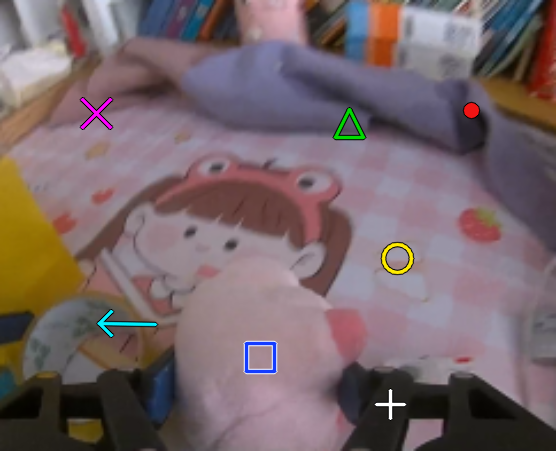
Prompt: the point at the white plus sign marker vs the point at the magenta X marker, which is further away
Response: The point at the magenta X marker.

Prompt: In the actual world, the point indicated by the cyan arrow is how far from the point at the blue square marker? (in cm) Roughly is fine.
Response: Approximately 14 cm.

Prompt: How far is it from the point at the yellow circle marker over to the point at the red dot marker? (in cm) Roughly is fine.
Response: Approximately 16 cm.

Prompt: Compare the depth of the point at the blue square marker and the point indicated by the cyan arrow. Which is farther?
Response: The point indicated by the cyan arrow.

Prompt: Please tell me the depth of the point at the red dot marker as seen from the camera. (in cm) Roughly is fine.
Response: Approximately 28 cm.

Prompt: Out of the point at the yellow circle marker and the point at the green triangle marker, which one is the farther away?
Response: The point at the green triangle marker.

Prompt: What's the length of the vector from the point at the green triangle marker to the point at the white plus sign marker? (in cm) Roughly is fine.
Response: Approximately 30 cm.

